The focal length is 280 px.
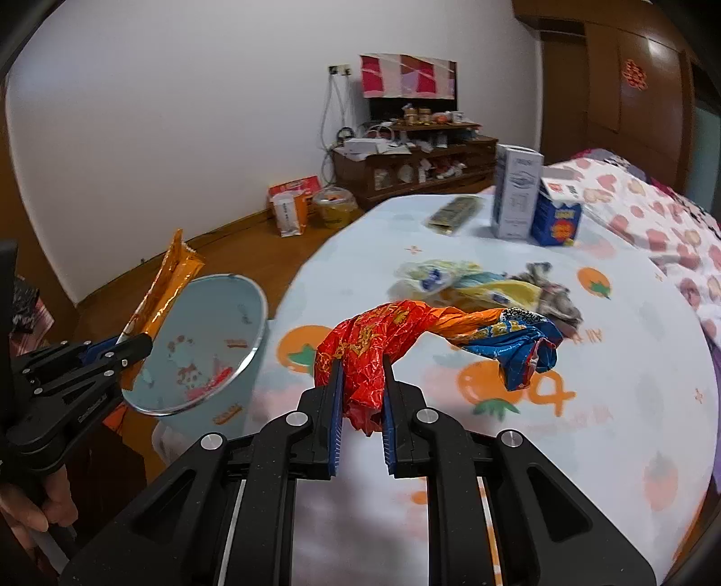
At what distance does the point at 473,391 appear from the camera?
0.193 meters

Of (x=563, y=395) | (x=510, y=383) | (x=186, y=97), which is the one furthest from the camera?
(x=186, y=97)

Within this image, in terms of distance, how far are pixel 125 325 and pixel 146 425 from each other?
30.37 inches

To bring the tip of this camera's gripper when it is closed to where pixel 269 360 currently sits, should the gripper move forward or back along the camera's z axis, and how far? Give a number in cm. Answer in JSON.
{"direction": "forward", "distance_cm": 10.0}

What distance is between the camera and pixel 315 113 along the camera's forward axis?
5.559 feet

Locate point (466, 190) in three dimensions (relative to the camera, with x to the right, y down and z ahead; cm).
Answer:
(92.3, -88.0, 208.9)

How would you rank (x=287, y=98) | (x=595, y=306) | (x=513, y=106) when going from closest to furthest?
(x=595, y=306), (x=287, y=98), (x=513, y=106)

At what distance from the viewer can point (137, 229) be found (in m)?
1.483

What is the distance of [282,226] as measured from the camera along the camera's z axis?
1679 millimetres

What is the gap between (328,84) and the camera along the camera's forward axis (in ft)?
5.242

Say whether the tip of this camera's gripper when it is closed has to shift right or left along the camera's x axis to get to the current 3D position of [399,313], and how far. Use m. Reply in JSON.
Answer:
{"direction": "right", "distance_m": 0.019}

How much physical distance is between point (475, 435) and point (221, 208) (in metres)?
2.087

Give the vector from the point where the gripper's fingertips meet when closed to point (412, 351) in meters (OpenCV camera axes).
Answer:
(0.046, 0.011, 0.100)

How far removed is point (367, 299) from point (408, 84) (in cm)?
219.9

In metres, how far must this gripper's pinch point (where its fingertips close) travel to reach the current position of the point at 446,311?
0.053

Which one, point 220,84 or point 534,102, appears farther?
point 534,102

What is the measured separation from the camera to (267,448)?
0.207 ft

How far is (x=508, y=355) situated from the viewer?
126mm

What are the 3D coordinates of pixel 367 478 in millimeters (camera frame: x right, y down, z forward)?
(7, 114, 147)

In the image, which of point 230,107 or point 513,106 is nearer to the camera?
point 230,107

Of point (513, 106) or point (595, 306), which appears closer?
point (595, 306)

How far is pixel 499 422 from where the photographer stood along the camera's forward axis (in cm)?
17.0

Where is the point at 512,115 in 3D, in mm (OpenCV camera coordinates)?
(1977, -2296, 2567)

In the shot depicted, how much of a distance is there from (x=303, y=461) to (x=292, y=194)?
176.3 centimetres

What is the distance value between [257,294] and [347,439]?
0.730 ft

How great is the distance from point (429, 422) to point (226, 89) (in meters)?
2.053

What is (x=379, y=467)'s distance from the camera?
0.153 metres
